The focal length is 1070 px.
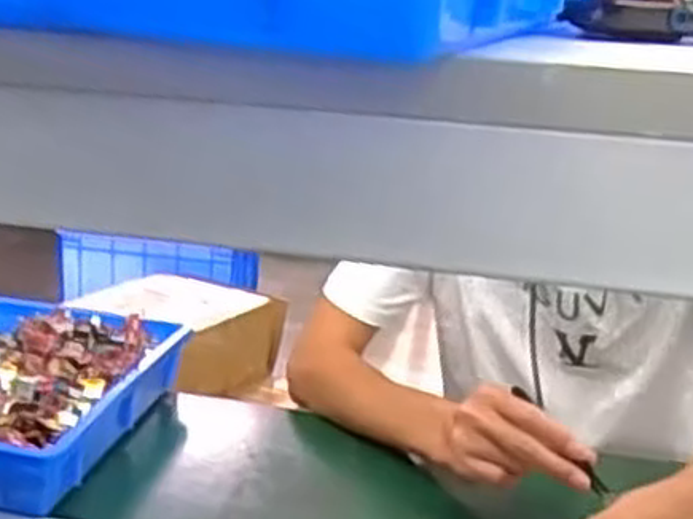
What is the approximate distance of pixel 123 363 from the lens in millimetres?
988

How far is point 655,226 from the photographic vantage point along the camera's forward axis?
0.889ft

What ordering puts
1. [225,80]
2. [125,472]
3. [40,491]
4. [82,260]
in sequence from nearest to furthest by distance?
[225,80] → [40,491] → [125,472] → [82,260]

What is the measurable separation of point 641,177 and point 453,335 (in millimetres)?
879

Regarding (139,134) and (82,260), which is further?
(82,260)

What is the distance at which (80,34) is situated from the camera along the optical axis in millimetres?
268

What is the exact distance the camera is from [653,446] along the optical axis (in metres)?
1.068

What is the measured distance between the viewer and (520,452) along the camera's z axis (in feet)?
2.749

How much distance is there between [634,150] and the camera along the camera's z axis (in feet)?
0.875

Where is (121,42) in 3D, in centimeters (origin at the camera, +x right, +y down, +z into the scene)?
(-5.7, -5.5, 26.7)

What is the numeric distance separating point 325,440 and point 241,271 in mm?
1811

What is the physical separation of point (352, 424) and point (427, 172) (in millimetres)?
762

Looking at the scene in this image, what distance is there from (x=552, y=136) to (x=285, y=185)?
0.225 ft

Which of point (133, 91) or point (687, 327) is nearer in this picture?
point (133, 91)

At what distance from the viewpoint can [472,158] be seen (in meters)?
0.277

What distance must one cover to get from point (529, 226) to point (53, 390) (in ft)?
2.352

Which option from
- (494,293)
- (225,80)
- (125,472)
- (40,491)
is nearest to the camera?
(225,80)

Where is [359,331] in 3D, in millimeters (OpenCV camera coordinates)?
(11, 73, 1087)

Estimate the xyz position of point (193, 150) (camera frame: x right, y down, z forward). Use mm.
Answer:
(-41, -29, 279)

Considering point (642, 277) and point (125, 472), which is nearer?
point (642, 277)

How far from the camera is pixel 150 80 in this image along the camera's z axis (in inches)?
10.61

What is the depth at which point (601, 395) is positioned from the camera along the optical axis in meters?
1.071

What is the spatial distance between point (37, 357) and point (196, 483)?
21.5 cm
